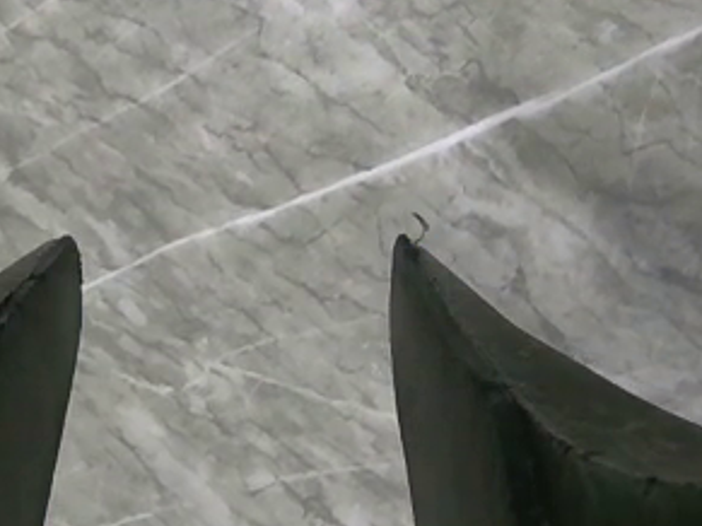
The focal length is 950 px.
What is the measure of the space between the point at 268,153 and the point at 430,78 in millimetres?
47

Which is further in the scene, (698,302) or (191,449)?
(191,449)

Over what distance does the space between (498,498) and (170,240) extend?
0.189 m

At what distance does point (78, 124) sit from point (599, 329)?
14.4 cm

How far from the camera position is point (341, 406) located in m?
0.261

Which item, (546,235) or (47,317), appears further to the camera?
(546,235)

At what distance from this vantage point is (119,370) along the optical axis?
286 mm

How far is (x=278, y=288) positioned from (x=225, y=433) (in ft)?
0.177

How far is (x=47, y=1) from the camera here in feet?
0.787

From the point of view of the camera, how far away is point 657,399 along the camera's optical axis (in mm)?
226

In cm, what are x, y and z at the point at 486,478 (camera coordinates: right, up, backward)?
(1.2, -1.9, -8.7)

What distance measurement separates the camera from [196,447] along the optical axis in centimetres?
28.7

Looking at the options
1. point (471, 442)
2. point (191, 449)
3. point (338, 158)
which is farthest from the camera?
point (191, 449)

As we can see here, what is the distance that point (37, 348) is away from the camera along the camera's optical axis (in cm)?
12.0

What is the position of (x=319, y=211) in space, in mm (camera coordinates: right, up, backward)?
(-8, 13, -237)

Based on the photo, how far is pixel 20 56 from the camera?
250mm

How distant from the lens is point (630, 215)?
0.688 feet

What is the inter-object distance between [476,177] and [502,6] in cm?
4.0

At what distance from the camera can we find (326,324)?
251mm

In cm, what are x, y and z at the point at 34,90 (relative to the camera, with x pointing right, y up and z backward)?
(-8.8, 4.8, -25.4)

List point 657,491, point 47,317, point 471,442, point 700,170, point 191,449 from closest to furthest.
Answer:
point 657,491 < point 471,442 < point 47,317 < point 700,170 < point 191,449

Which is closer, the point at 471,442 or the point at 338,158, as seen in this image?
the point at 471,442
